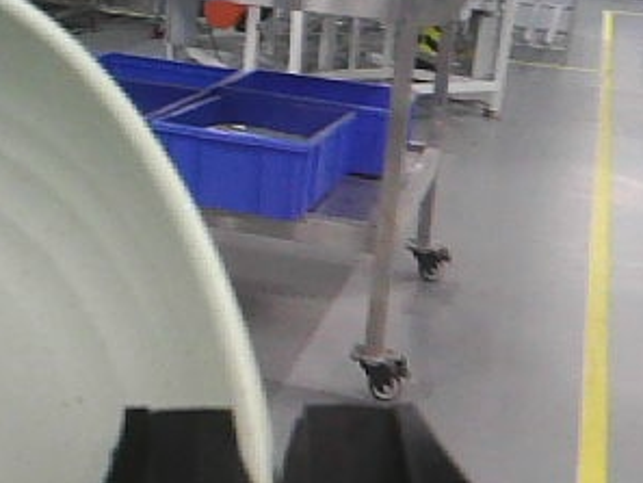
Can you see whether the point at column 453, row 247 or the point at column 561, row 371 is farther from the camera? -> the point at column 453, row 247
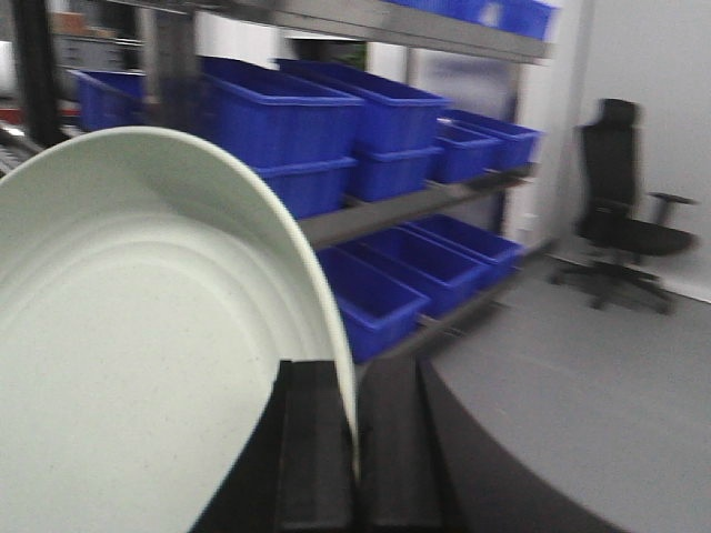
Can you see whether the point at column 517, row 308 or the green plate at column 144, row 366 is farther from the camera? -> the point at column 517, row 308
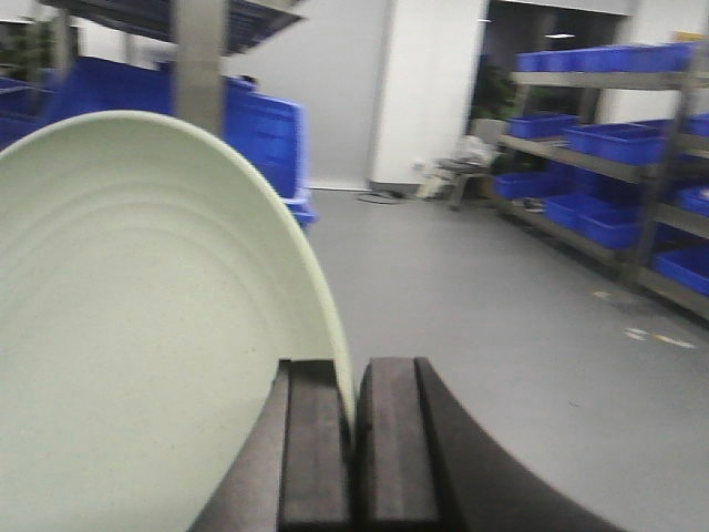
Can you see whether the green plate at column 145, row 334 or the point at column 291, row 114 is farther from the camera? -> the point at column 291, row 114
